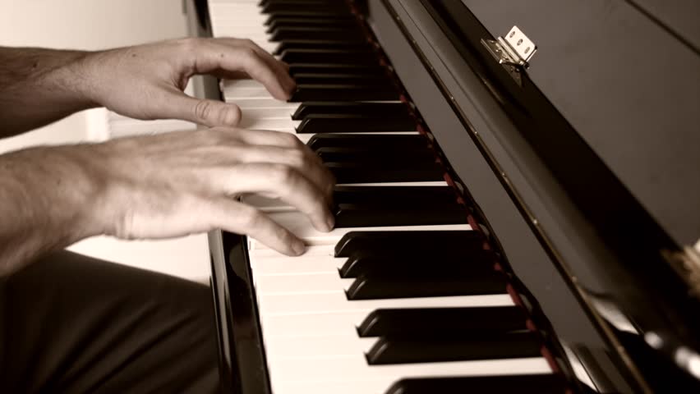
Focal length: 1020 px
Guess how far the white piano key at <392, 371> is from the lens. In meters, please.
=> 0.532
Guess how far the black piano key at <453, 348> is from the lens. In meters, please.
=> 0.541
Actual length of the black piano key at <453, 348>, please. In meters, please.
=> 0.092
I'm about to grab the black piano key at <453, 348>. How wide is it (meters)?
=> 0.012
